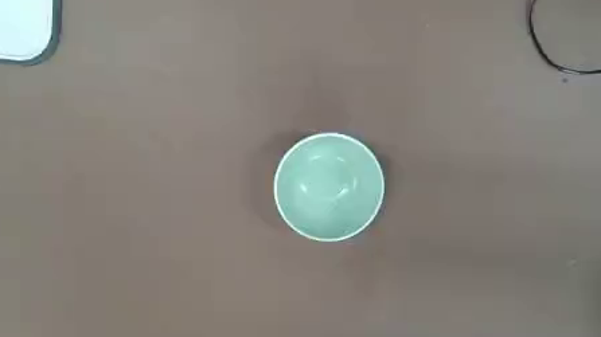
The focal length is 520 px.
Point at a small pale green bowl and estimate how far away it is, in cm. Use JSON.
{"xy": [330, 183], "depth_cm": 61.0}
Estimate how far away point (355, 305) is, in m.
0.654
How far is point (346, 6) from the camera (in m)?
0.586
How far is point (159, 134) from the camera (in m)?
0.614
